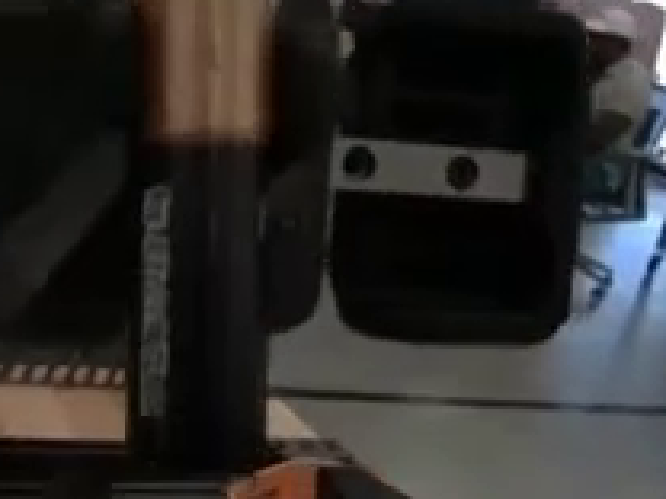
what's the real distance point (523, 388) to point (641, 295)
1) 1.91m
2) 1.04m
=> 1)
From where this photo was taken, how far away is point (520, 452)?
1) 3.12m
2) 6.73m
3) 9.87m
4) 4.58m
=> 1)
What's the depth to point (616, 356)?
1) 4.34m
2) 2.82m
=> 1)
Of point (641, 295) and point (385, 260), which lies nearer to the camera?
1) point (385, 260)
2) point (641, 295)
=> 1)
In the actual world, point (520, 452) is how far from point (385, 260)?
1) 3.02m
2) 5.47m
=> 1)
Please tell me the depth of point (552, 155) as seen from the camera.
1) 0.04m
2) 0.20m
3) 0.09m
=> 2)
